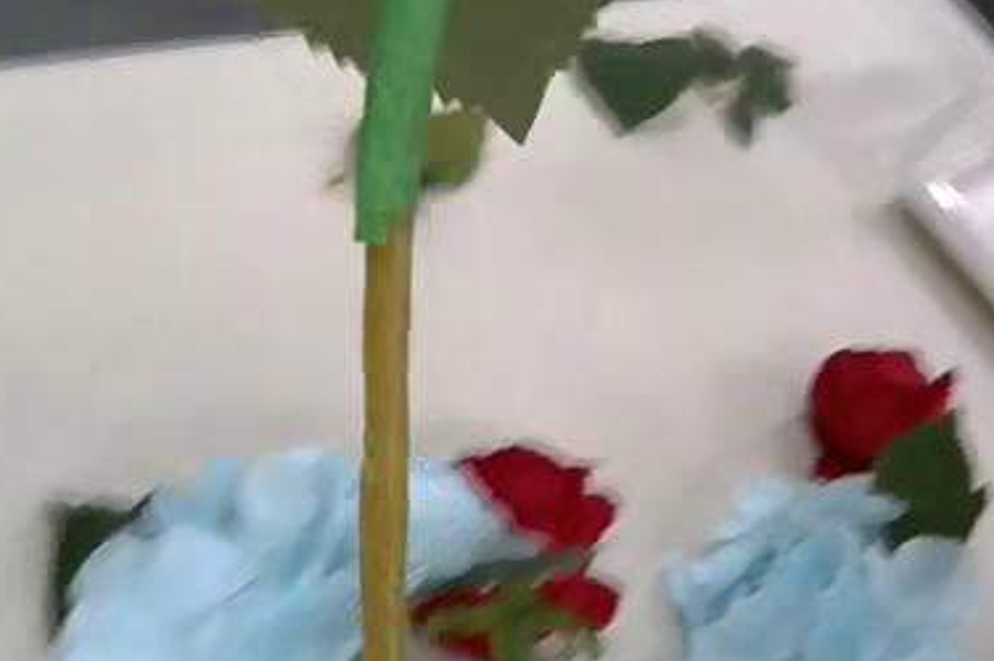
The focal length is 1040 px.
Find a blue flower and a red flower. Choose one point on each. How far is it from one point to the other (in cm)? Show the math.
Blue flower: at (855, 657), depth ~ 40.6 cm
Red flower: at (855, 411), depth ~ 56.4 cm
Gap across the image ~ 11.6 cm
Depth gap = 56.4 - 40.6 = 15.8 cm
Distance = sqrt(gap across the image**2 + depth gap**2) = sqrt(11.6**2 + 15.8**2) = 19.6 cm
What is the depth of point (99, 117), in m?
0.50
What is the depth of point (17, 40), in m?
1.60
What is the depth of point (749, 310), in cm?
64.1
